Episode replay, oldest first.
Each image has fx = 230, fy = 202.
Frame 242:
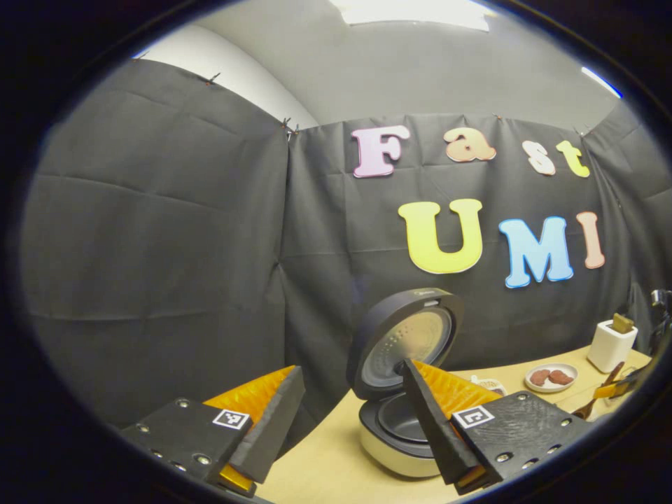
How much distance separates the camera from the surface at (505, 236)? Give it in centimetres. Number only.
73.0

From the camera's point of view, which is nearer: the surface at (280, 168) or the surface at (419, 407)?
surface at (419, 407)

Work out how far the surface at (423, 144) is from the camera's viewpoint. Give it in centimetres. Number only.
93.4

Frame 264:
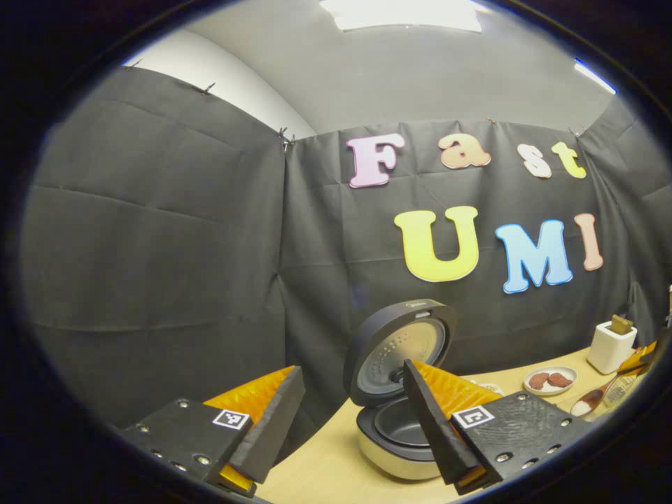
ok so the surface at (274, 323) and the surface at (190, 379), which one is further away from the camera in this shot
surface at (274, 323)

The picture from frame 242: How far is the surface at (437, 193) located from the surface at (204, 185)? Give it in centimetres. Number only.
93.4

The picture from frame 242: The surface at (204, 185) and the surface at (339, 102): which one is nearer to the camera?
surface at (204, 185)

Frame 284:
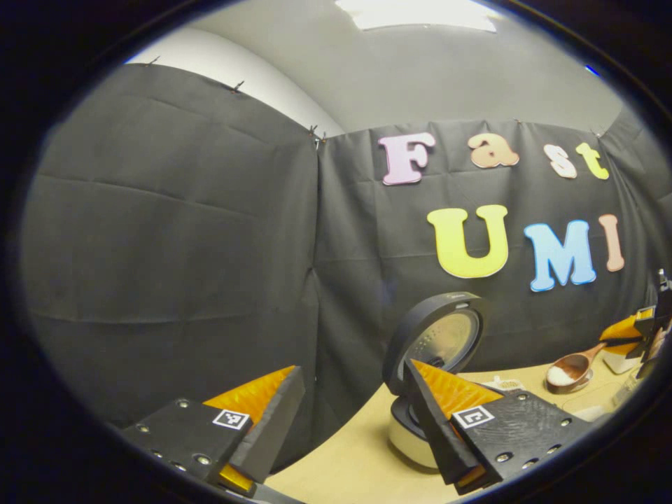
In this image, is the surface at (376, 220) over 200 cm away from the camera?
no

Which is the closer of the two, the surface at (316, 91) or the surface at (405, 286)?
surface at (405, 286)

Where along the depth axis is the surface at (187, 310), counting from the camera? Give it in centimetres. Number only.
54.0

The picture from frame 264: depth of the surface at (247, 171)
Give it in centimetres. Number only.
92.7

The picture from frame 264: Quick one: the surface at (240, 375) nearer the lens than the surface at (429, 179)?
yes

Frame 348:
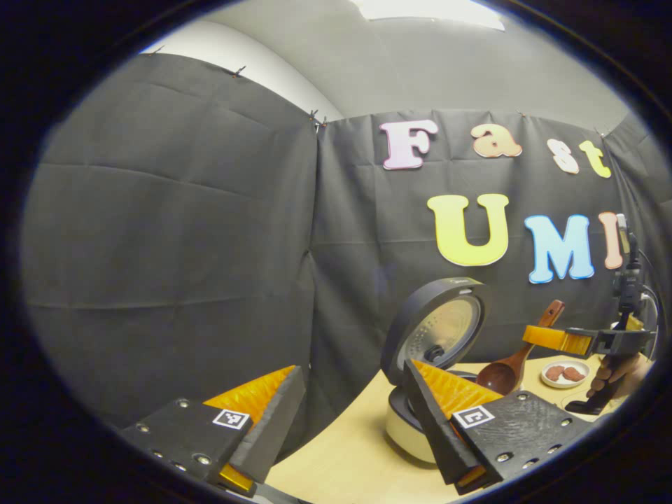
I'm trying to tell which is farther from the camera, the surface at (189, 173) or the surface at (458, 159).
surface at (458, 159)

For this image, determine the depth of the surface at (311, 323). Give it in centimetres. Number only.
99.5

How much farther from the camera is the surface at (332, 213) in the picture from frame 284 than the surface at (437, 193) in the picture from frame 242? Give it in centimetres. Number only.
22.7

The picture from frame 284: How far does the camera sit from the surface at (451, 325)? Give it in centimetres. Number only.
37.0

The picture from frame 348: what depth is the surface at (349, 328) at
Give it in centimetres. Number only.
94.2

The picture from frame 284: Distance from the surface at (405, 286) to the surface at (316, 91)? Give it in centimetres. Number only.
272.8

